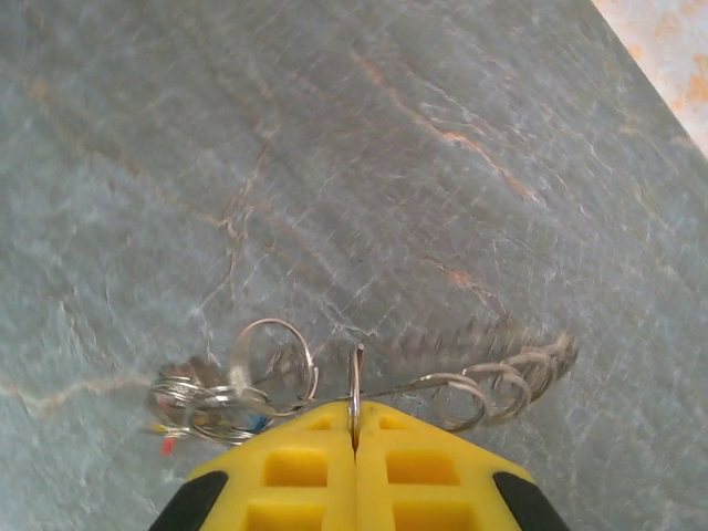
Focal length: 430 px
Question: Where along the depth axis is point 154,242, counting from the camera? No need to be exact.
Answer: Depth: 231 millimeters.

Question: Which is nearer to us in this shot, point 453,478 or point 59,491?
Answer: That would be point 453,478.

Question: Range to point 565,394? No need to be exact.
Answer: Depth: 288 millimeters.

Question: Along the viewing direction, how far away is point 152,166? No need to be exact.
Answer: I'd estimate 243 millimeters.

